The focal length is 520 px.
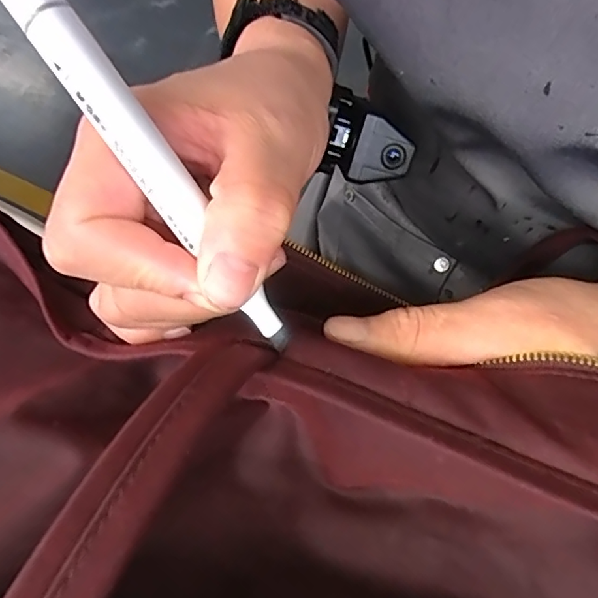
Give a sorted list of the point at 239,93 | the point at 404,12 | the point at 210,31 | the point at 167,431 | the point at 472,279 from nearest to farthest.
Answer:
the point at 167,431 < the point at 239,93 < the point at 404,12 < the point at 472,279 < the point at 210,31

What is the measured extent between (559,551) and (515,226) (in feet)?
0.488

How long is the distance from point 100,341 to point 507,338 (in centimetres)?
13.5

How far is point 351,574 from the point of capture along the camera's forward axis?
0.161 metres

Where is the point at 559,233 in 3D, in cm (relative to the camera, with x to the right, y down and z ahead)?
(12.5, -3.1, 24.6)

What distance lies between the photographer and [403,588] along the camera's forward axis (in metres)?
0.157

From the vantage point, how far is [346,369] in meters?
0.145

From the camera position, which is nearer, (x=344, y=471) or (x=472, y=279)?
(x=344, y=471)

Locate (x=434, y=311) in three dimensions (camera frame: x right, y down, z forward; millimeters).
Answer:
(43, 4, 163)

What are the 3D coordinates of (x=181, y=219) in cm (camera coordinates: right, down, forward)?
(-3.1, -2.1, 13.8)

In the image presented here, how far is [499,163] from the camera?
9.17 inches

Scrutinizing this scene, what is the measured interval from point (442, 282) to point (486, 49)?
16.6 centimetres

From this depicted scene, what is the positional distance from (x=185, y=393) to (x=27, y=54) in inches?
65.02

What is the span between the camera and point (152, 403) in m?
0.122

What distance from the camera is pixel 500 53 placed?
0.164 m

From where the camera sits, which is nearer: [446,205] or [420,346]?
[420,346]

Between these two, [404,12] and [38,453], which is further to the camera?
[404,12]

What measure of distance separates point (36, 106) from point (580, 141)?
1.494 m

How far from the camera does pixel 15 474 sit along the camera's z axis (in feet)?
0.498

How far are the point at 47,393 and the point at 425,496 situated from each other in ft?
0.427

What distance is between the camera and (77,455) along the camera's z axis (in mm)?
154

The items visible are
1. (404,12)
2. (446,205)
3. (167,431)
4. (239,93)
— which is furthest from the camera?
(446,205)

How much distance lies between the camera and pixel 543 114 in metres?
0.167
